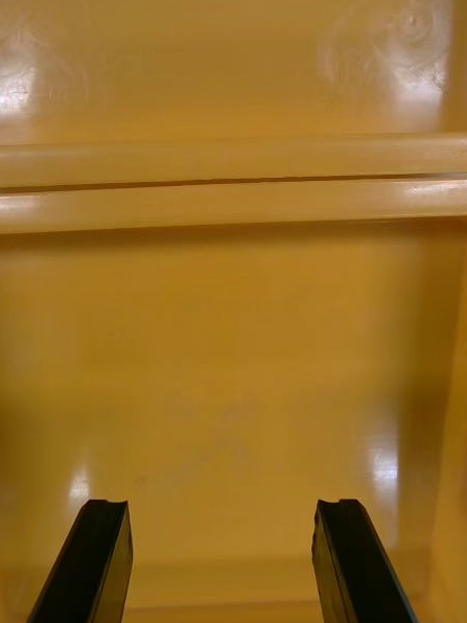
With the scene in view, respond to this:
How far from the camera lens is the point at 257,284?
23.6 cm

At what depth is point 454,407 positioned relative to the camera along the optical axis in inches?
10.08

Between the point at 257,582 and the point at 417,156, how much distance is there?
0.289m

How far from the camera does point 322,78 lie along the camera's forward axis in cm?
21.0

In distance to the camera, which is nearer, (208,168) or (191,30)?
(208,168)

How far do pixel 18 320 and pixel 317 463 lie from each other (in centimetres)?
20.4

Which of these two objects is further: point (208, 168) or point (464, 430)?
point (464, 430)

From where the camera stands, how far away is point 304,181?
16.2 cm

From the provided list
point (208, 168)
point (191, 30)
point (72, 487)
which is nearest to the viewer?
point (208, 168)

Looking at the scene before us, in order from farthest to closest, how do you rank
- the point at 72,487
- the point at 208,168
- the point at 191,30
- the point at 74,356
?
the point at 72,487 > the point at 74,356 > the point at 191,30 > the point at 208,168

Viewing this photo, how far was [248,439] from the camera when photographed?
0.261m

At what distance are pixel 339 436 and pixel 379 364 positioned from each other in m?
0.053

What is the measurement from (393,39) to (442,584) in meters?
0.337

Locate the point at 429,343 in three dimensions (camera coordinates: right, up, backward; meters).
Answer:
(0.119, -0.019, -0.251)

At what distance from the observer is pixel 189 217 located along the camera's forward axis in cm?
16.3

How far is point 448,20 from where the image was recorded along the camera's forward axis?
207 mm

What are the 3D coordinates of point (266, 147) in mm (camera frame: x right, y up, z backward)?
(13, 62, -157)

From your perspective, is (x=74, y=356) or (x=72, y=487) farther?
(x=72, y=487)

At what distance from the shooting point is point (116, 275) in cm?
23.0

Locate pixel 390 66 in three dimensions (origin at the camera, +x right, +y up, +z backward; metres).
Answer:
(0.080, 0.125, -0.211)

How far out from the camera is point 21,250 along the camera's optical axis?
0.734 ft

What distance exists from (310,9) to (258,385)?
201 mm

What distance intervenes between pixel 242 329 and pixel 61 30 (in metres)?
0.179
